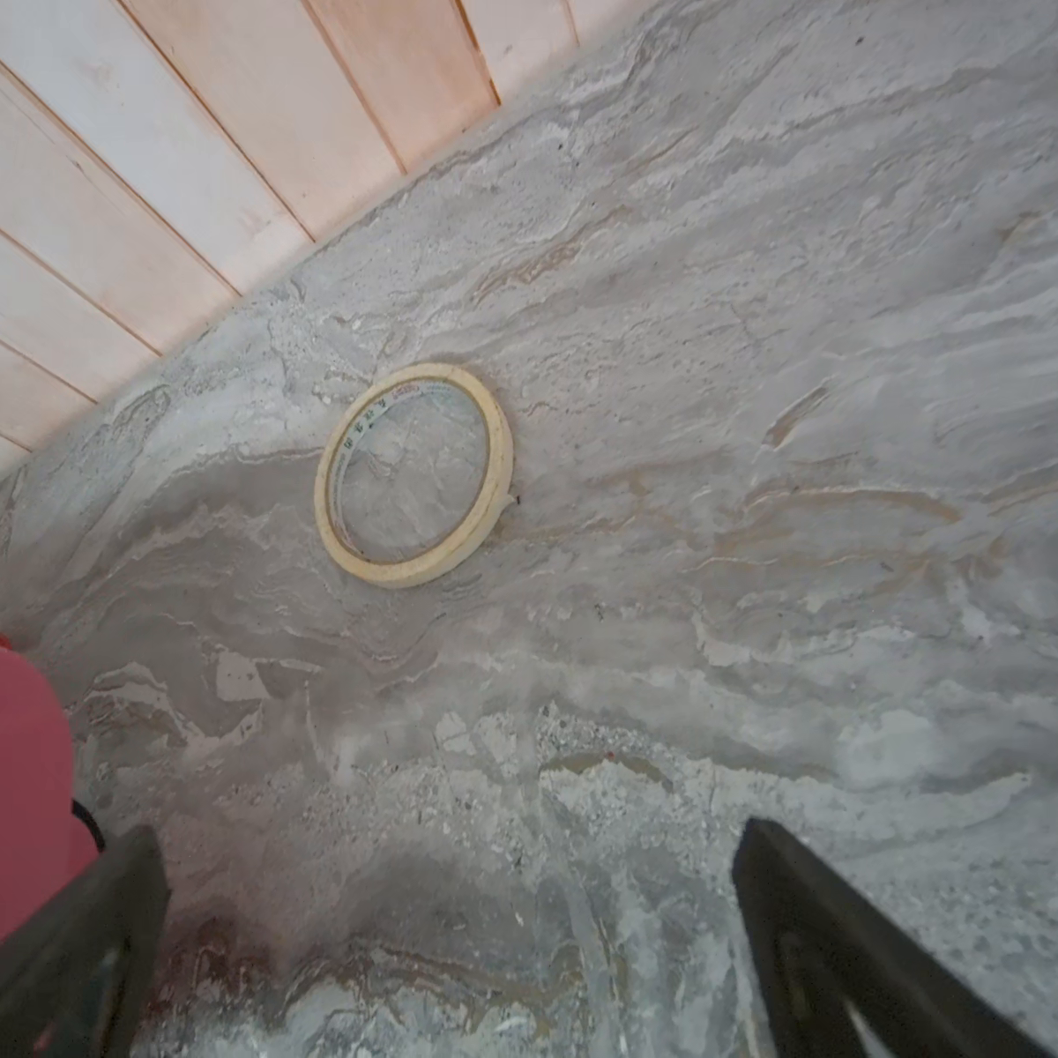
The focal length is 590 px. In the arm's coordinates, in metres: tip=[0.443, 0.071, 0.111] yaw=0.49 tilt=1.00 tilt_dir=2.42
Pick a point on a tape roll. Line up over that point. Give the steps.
Tape roll: at (418, 380)
Where the gripper would land: (622, 843)
Offset right in the picture ≈ -0.068 m
Offset up in the picture ≈ 0.171 m
Picture right, in the arm's axes = (cos(yaw), sin(yaw)) = (cos(0.49), sin(0.49)) = (0.882, 0.471)
Picture up, in the arm's axes = (-sin(yaw), cos(yaw)) = (-0.471, 0.882)
Move = offset right × picture right + offset up × picture up = -0.068 × (0.882, 0.471) + 0.171 × (-0.471, 0.882) = (-0.141, 0.119) m
Goal = tip + move = (0.443, 0.071) + (-0.141, 0.119) = (0.302, 0.190) m
Distance to move = √((-0.141)² + 0.119²) = 0.185 m
Lined up before moving (within 0.02 m)? 0.185 ≥ 0.02, so no
